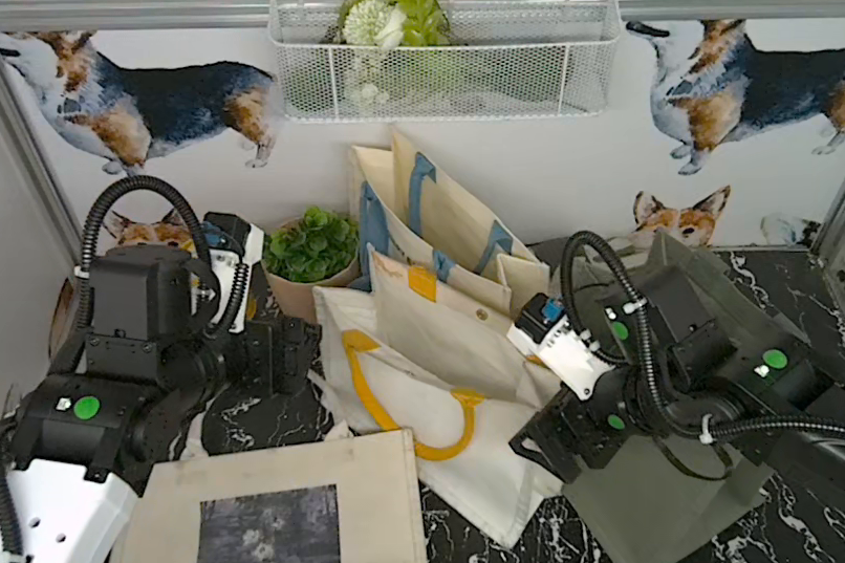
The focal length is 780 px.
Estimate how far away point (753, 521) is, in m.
0.95
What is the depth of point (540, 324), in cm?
66.0
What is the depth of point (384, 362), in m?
0.85
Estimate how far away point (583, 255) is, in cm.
122.3
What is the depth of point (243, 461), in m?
0.95
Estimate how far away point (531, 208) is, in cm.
120.1
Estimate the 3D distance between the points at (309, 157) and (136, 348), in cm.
67.1
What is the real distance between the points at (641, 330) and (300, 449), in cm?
50.4
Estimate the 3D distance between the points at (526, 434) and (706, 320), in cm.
18.4
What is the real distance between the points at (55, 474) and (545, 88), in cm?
67.2
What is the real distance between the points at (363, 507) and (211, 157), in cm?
55.1
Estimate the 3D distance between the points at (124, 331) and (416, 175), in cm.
60.0
